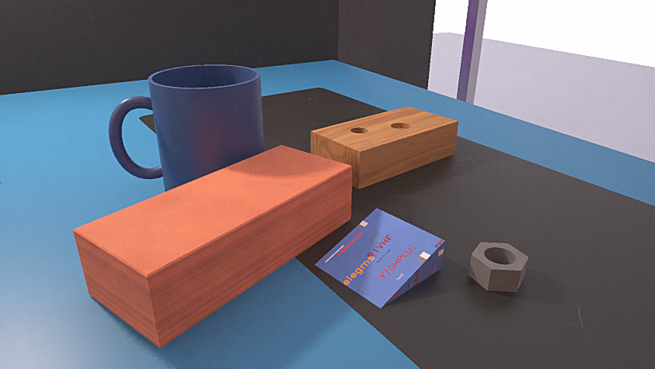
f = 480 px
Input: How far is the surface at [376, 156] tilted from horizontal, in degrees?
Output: 90
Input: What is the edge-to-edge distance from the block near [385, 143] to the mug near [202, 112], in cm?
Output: 6.0
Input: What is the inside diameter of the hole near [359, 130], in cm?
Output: 1.8
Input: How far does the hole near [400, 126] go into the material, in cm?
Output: 0.5
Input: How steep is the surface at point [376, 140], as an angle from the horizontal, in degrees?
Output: 0
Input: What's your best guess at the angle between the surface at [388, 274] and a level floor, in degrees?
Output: 20
